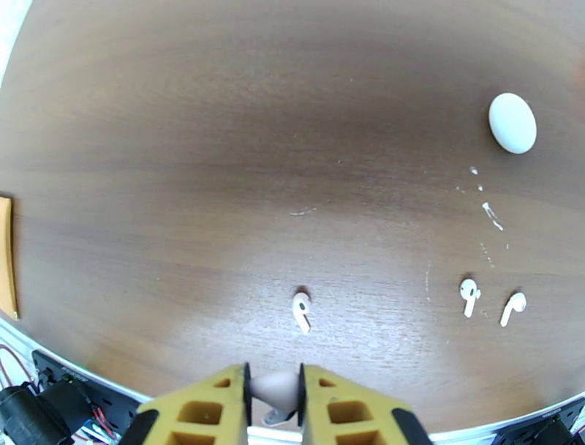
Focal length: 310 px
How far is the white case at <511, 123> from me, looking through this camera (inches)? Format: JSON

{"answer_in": 6.8}

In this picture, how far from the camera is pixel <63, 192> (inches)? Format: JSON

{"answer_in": 10.2}

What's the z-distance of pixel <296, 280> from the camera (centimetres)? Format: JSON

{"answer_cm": 22.7}

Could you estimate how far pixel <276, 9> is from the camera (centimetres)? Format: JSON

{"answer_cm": 21.3}

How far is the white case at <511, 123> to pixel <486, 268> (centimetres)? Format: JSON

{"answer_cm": 11.8}

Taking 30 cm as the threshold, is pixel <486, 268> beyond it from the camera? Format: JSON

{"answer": false}

